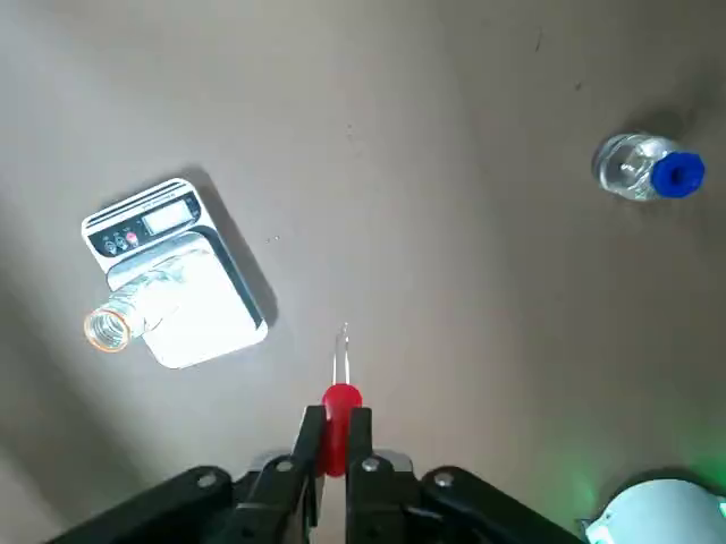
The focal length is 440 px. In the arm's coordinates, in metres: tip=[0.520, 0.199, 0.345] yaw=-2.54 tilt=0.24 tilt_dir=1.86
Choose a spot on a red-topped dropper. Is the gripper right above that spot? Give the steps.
Red-topped dropper: at (339, 410)
Where the gripper would land: (381, 218)
Offset right in the image ≈ -0.001 m
Offset up in the image ≈ 0.006 m (as if seen from straight overhead; perspective puts the point's pixel below the landing spot)
Image right, in the arm's axes = (cos(yaw), sin(yaw)) = (cos(-2.54), sin(-2.54)) = (-0.824, -0.566)
Image up, in the arm's axes = (-sin(yaw), cos(yaw)) = (0.566, -0.824)
Move = offset right * image right + offset up * image up = -0.001 * (-0.824, -0.566) + 0.006 * (0.566, -0.824) = (0.004, -0.004) m
Goal = tip + move = (0.520, 0.199) + (0.004, -0.004) = (0.524, 0.195) m
Distance to move = sqrt(0.004^2 + (-0.004)^2) = 0.006 m
Lined up (within 0.02 m)? 0.006 < 0.02, so yes
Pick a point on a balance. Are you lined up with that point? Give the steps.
Balance: at (174, 273)
Where the gripper would land: (381, 218)
Offset right in the image ≈ -0.222 m
Offset up in the image ≈ -0.055 m
Image right, in the arm's axes = (cos(yaw), sin(yaw)) = (cos(-2.54), sin(-2.54)) = (-0.824, -0.566)
Image up, in the arm's axes = (-sin(yaw), cos(yaw)) = (0.566, -0.824)
Move = offset right * image right + offset up * image up = -0.222 * (-0.824, -0.566) + (-0.055) * (0.566, -0.824) = (0.152, 0.171) m
Goal = tip + move = (0.520, 0.199) + (0.152, 0.171) = (0.672, 0.370) m
Distance to move = sqrt(0.152^2 + 0.171^2) = 0.229 m
Lined up (within 0.02 m)? 0.229 >= 0.02, so no
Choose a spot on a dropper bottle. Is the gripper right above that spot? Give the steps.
Dropper bottle: at (649, 171)
Where the gripper would land: (381, 218)
Offset right in the image ≈ 0.222 m
Offset up in the image ≈ 0.061 m
Image right, in the arm's axes = (cos(yaw), sin(yaw)) = (cos(-2.54), sin(-2.54)) = (-0.824, -0.566)
Image up, in the arm's axes = (-sin(yaw), cos(yaw)) = (0.566, -0.824)
Move = offset right * image right + offset up * image up = 0.222 * (-0.824, -0.566) + 0.061 * (0.566, -0.824) = (-0.148, -0.176) m
Goal = tip + move = (0.520, 0.199) + (-0.148, -0.176) = (0.372, 0.023) m
Distance to move = sqrt((-0.148)^2 + (-0.176)^2) = 0.230 m
Lined up (within 0.02 m)? 0.230 >= 0.02, so no
